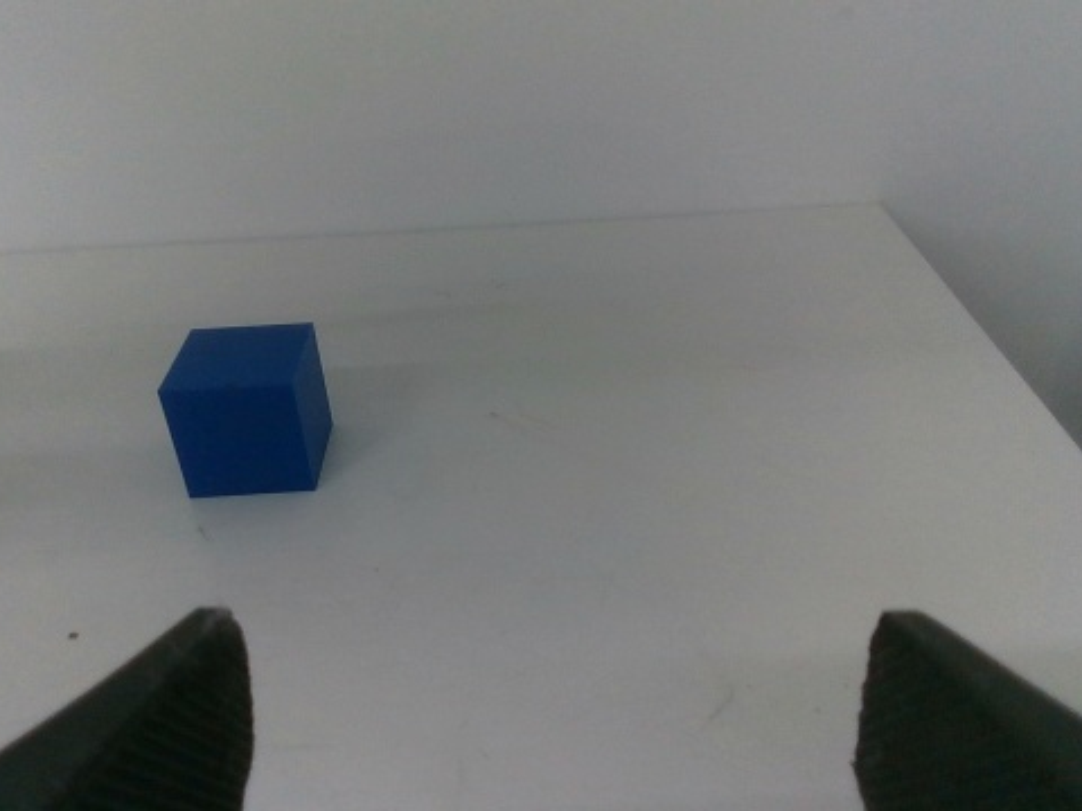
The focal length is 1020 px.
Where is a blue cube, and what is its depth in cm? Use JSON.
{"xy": [242, 390], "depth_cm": 38.3}
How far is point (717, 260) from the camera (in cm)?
57.8
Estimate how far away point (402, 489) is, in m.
0.41
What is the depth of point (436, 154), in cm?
63.0
